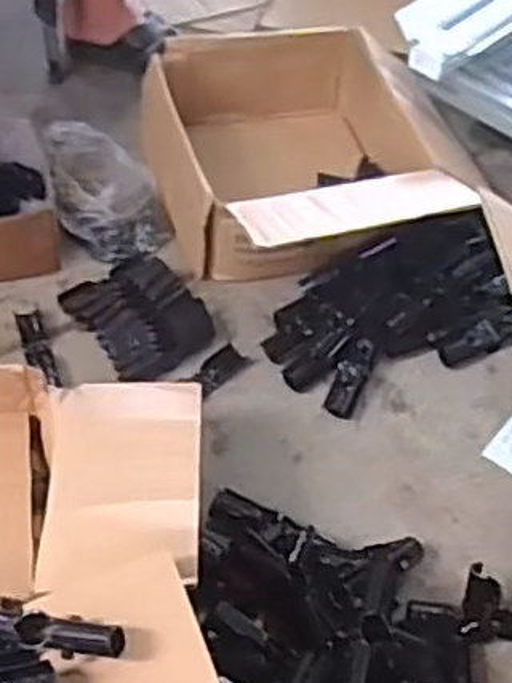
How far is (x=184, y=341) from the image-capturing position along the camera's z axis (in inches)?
42.70

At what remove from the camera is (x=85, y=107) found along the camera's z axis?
1.426 m

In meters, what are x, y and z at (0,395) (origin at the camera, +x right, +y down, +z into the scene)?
(-0.259, 0.056, 0.925)

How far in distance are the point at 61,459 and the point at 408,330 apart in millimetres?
468

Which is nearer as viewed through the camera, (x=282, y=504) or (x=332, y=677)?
(x=332, y=677)

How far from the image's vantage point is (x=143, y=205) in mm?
1204

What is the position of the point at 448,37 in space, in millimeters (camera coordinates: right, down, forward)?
(239, -375, 1210)

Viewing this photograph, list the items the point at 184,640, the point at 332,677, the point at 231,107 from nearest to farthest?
the point at 184,640
the point at 332,677
the point at 231,107

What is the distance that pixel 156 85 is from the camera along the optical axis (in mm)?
1232

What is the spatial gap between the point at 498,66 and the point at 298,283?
42.8 cm

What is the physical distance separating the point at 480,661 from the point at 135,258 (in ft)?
2.081

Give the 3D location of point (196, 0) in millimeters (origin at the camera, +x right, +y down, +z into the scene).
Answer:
(-100, -549, 1565)

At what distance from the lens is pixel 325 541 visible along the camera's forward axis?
36.15 inches

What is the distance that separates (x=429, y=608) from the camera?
0.879 m

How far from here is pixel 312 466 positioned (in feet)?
3.268

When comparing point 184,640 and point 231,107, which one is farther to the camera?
point 231,107

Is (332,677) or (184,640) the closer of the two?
(184,640)

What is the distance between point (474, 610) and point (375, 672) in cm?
14.8

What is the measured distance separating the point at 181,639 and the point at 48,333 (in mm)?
506

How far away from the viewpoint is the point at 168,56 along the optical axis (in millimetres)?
1241

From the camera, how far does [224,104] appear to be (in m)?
1.307

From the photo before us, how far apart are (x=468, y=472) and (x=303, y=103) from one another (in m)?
0.627

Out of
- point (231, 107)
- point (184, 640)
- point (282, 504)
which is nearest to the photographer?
point (184, 640)
